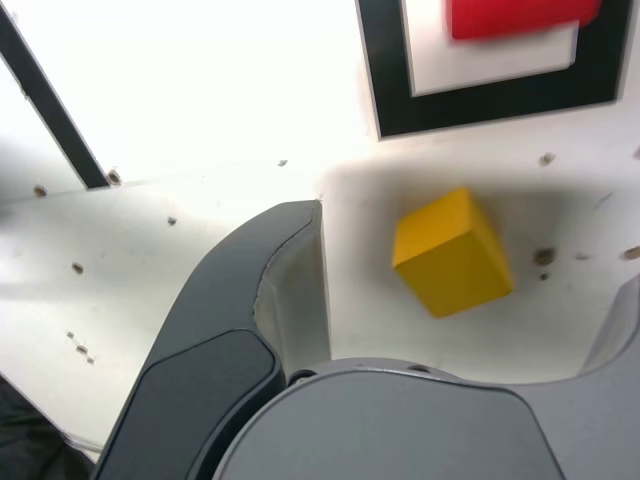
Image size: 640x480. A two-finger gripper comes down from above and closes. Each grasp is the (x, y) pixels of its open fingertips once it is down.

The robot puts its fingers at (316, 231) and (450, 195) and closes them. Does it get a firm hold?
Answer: No

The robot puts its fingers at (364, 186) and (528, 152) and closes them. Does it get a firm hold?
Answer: No

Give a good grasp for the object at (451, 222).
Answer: [[383, 203], [514, 272]]

